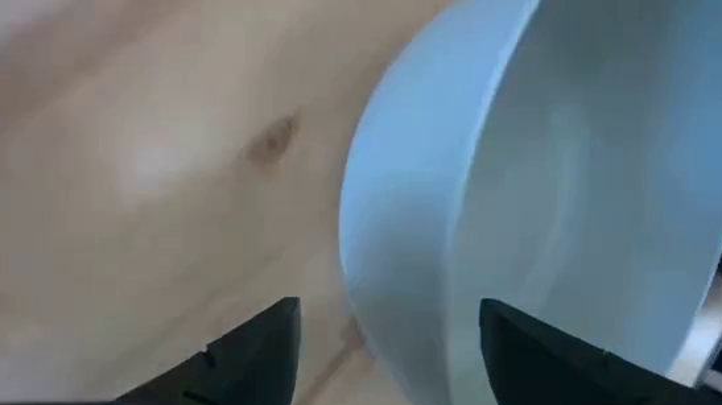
left or right of the gripper, the white bowl at (549, 147)? Tell me briefly.
Answer: My answer: right.
How far vertically does the white bowl at (549, 147) sit from the gripper's forward line, in the gripper's own frame? Tell me briefly.
Answer: Estimate: 31 mm up.
Suppose you drive the end effector forward by 40 mm. Would you still come up short of the white bowl at (549, 147)?
Answer: Yes.
